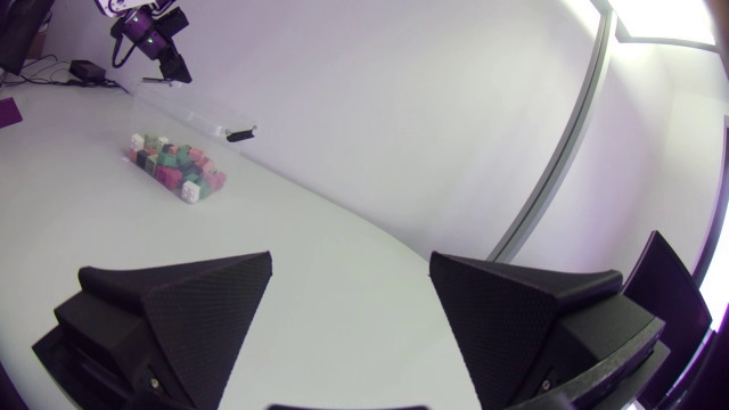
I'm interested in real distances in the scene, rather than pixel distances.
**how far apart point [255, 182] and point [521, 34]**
102.7 cm.

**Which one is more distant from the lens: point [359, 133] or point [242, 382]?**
Point [359, 133].

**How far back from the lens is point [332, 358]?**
31.1 cm.

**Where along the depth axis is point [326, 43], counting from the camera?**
69.9 cm.

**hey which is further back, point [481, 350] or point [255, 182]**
Point [255, 182].

